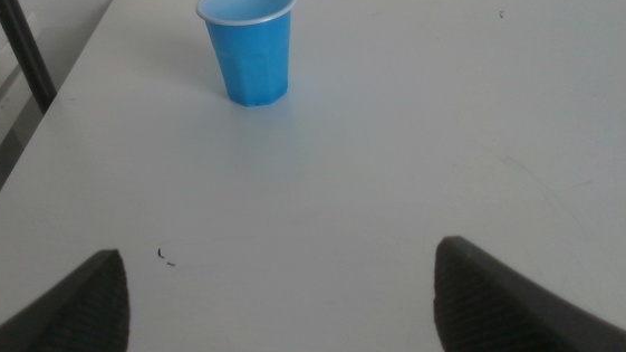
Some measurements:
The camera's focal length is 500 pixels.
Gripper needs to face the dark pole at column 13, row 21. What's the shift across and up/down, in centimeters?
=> 21cm to the left and 2cm up, then it's aligned.
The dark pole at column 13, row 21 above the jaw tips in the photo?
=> Yes.
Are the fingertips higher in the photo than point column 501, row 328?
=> Yes.
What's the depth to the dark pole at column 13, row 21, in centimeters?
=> 42cm.
